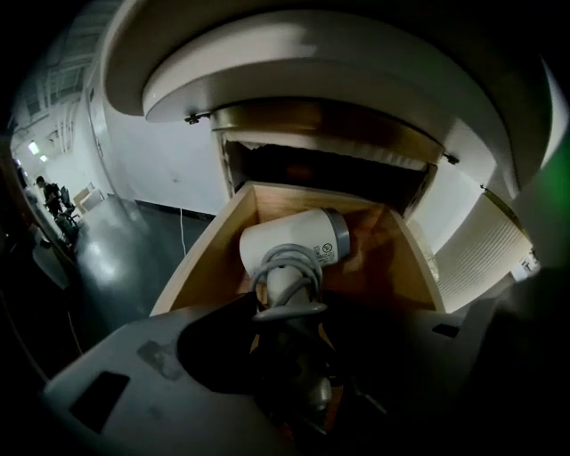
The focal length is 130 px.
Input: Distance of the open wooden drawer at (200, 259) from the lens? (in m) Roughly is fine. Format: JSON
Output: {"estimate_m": 0.10}
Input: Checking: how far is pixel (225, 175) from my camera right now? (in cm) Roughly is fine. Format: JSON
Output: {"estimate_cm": 16}
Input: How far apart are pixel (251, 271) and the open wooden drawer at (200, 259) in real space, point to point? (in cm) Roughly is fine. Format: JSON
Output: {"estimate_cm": 4}
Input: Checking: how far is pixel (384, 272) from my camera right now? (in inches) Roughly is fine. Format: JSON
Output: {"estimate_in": 6}
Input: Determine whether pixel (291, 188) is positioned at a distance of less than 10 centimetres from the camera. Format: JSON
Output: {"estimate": false}
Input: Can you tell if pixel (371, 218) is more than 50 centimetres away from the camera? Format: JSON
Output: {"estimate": false}
